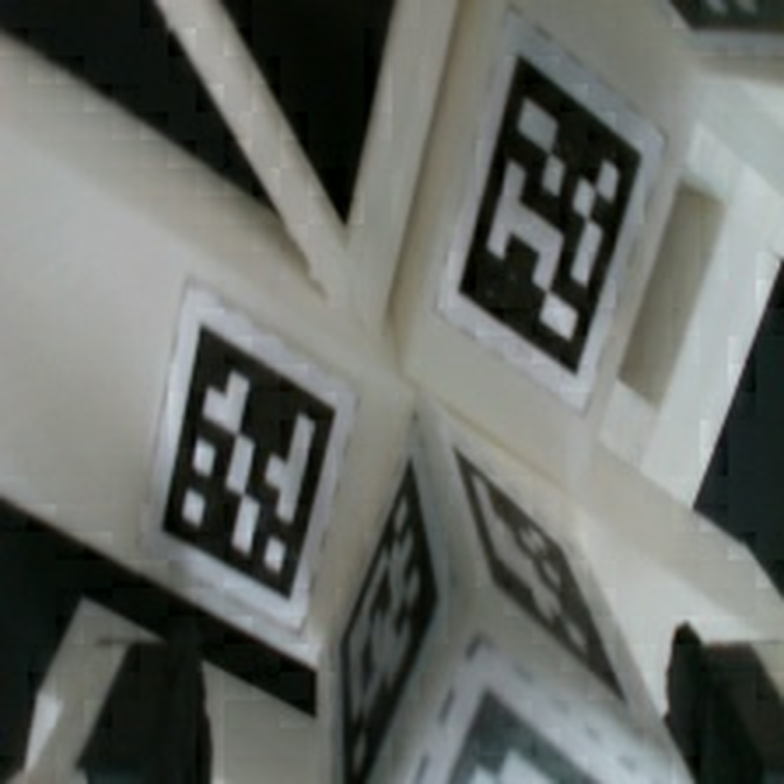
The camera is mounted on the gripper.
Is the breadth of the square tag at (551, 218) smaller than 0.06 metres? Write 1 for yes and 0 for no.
1
